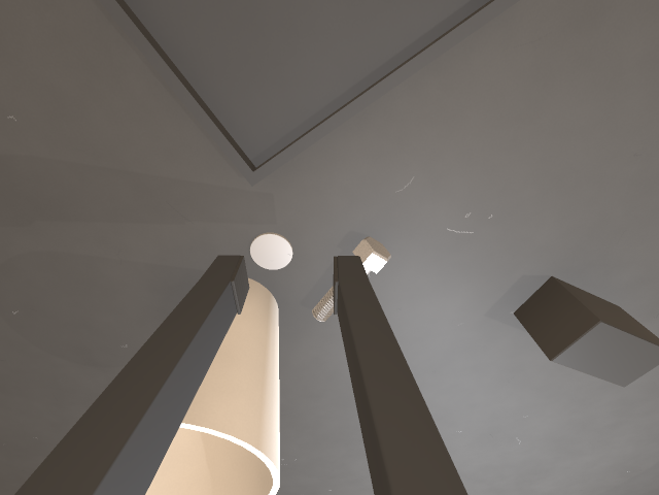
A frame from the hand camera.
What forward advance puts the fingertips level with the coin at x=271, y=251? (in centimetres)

5.0 centimetres from the fingertips.

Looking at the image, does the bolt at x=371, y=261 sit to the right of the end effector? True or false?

true

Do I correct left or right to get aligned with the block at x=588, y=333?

I'm going with right.

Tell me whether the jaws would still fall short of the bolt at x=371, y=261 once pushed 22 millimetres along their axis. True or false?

true

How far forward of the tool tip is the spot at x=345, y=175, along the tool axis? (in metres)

Approximately 0.055 metres.

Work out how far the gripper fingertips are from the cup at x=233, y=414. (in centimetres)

The gap is 5.8 centimetres.

